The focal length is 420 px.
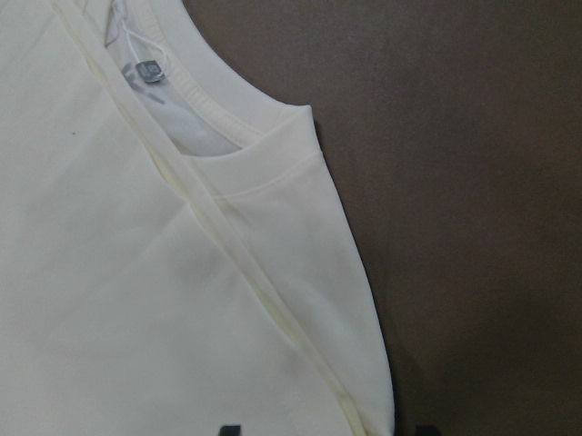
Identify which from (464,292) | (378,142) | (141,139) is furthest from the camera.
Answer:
(141,139)

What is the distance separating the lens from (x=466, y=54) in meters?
0.176

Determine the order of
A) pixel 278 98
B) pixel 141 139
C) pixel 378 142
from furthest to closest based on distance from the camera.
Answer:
pixel 141 139 > pixel 278 98 > pixel 378 142

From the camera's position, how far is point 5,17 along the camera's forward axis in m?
0.296

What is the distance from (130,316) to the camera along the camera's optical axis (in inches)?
8.37

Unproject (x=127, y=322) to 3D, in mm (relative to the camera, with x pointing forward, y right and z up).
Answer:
(213, -83, -53)

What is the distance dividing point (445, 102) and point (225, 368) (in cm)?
15.0

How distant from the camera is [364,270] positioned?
0.175 m

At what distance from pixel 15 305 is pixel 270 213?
0.166 meters

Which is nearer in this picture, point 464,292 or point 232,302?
point 464,292

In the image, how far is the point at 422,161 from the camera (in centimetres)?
17.5

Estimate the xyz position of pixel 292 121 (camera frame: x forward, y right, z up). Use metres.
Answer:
(0.199, 0.000, 0.045)

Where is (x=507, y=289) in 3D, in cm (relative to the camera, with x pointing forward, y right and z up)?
(15.6, 8.0, -2.7)

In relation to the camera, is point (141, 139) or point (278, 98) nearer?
point (278, 98)

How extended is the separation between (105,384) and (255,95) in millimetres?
163

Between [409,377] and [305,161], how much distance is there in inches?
3.97

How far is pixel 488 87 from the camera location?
171 mm

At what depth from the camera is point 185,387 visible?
19.5 centimetres

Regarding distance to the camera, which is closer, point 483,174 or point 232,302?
point 483,174

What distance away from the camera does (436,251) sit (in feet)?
0.549

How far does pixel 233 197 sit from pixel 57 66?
0.513 feet

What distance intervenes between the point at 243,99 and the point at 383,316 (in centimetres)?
12.3

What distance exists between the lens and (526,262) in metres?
0.156
